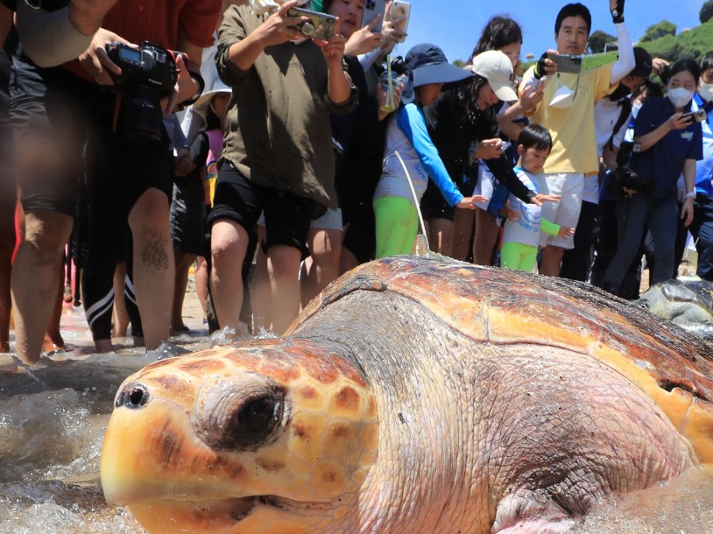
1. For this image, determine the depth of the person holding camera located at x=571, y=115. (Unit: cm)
420.3 cm.
